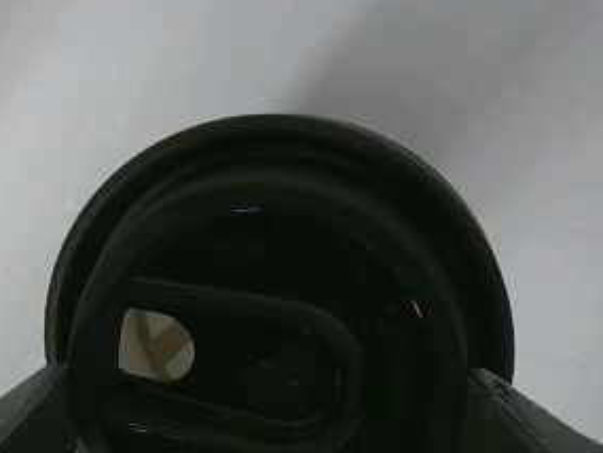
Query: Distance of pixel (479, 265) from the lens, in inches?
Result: 5.9 in
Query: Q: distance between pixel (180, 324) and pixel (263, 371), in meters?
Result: 0.017 m
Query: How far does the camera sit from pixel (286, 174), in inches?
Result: 5.5 in
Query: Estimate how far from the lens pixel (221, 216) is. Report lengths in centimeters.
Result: 14.0 cm
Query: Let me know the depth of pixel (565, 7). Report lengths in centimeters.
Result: 25.9 cm
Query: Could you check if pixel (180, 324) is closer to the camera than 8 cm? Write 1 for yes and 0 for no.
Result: 0
